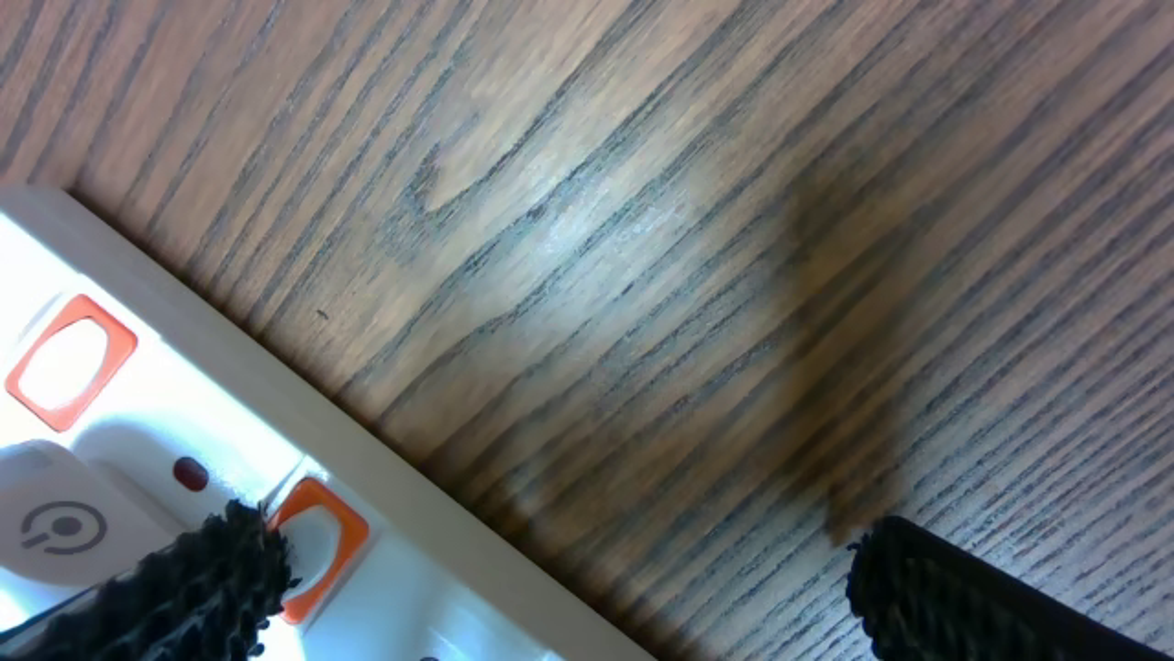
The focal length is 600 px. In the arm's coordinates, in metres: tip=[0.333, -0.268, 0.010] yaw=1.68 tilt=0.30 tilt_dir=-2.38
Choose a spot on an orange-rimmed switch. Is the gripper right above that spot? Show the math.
Orange-rimmed switch: at (79, 351)
Where the gripper would land: (600, 489)
Gap right in the picture: about -0.092 m
Gap up in the picture: about 0.027 m
Picture right, in the arm's axes = (cos(yaw), sin(yaw)) = (cos(1.68), sin(1.68)) = (-0.109, 0.994)
Picture up, in the arm's axes = (-sin(yaw), cos(yaw)) = (-0.994, -0.109)
Move = gap right * picture right + gap up * picture up = -0.092 * (-0.109, 0.994) + 0.027 * (-0.994, -0.109) = (-0.017, -0.094) m
New position = tip + move = (0.333, -0.268) + (-0.017, -0.094) = (0.316, -0.362) m
Distance to move = sqrt((-0.017)^2 + (-0.094)^2) = 0.096 m
Lined up (within 0.02 m)? 0.096 >= 0.02, so no
